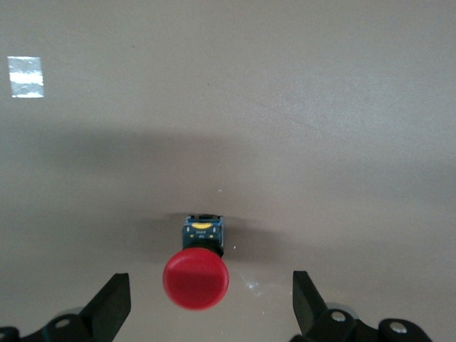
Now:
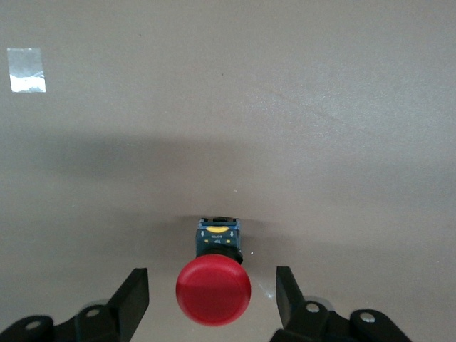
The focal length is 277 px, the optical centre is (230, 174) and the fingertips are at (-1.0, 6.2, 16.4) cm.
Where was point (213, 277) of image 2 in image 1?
[196, 268]
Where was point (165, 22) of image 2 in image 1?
[156, 35]
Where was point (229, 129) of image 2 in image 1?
[214, 134]
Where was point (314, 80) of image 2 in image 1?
[292, 90]
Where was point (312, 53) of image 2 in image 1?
[291, 66]
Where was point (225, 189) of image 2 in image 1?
[211, 189]
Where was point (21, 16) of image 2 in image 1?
[21, 27]
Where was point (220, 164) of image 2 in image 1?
[206, 165]
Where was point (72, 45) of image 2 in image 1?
[69, 55]
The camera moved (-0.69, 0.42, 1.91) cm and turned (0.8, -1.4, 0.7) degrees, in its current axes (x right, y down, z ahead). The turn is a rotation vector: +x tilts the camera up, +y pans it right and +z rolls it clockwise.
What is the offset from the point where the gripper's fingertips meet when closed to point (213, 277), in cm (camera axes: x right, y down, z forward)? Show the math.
Match in image 1: (196, 268)
Lens distortion: small
Corrected for the turn = (196, 268) rotated by (-0.8, 1.4, -0.7) degrees = (204, 272)
Parallax in x = 204 - 213 = -9 px, too small to triangulate
Depth by eye: about 13.9 cm
Right of the camera = (x - centre x) * depth / focal length = (213 - 230) * 13.9 / 277 = -0.9 cm
Down from the camera = (y - centre y) * depth / focal length = (277 - 174) * 13.9 / 277 = 5.2 cm
Offset = (right, down, depth) - fingertips = (-0.9, 5.2, 13.9) - (-1.0, 6.2, 16.4) = (0.1, -1.0, -2.5) cm
Would closing now pinch that exact spot? maybe
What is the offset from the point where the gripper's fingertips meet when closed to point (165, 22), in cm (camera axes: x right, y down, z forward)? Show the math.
Match in image 1: (156, 35)
Lens distortion: small
Corrected for the turn = (156, 35) rotated by (-0.8, 1.4, -0.7) degrees = (162, 42)
Parallax in y = 42 - 22 = 20 px
Pixels from centre = 42 - 174 = -132 px
Depth = (focal length * move down - pixels from centre * move ahead) / parallax = (277 * 0.42 - (-132) * 1.91) / 20 = (116.34 - (-252.12)) / 20 = 368.46 / 20 = 18.4 cm
Right of the camera = (x - centre x) * depth / focal length = (165 - 230) * 18.4 / 277 = -4.3 cm
Down from the camera = (y - centre y) * depth / focal length = (22 - 174) * 18.4 / 277 = -10.1 cm
Offset = (right, down, depth) - fingertips = (-4.3, -10.1, 18.4) - (-1.0, 6.2, 16.4) = (-3.3, -16.3, 2.0) cm
Would closing now pinch that exact spot? no
